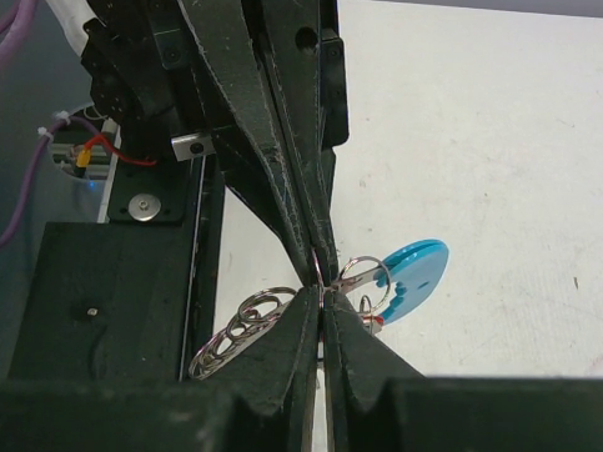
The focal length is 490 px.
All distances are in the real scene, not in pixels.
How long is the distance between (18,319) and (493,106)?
1.748 ft

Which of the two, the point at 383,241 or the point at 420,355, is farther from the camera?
the point at 383,241

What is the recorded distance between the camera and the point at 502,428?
0.099 feet

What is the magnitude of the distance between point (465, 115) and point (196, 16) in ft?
1.506

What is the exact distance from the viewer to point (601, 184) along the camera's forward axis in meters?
0.521

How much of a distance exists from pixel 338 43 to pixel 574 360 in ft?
1.239

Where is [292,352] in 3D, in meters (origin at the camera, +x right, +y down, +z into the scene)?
(-0.002, 0.024, 0.093)

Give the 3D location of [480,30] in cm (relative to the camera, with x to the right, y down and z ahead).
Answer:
(23.1, -25.3, 62.8)

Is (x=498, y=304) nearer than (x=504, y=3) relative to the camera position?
Yes

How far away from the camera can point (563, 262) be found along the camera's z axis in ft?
1.552

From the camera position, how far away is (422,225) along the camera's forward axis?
0.486 metres

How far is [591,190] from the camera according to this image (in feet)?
1.694

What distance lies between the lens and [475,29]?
0.629 metres

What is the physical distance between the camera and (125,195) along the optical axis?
47.6cm

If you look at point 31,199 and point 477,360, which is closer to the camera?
point 477,360

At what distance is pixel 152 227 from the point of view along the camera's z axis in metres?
0.468

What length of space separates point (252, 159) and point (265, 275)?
27.1 cm
